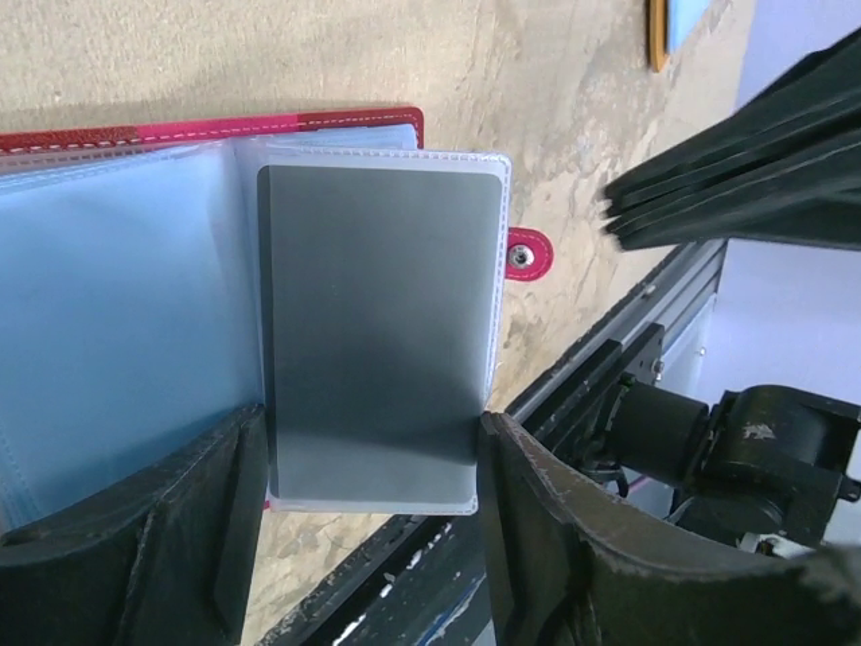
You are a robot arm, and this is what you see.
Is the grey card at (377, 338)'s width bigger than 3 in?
No.
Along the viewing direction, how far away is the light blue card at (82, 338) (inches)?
4.5 in.
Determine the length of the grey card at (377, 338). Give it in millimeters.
Best guess, 87 mm.
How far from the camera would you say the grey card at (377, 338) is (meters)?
0.138 m or so.
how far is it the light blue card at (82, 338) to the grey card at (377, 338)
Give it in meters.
Looks like 0.062 m.
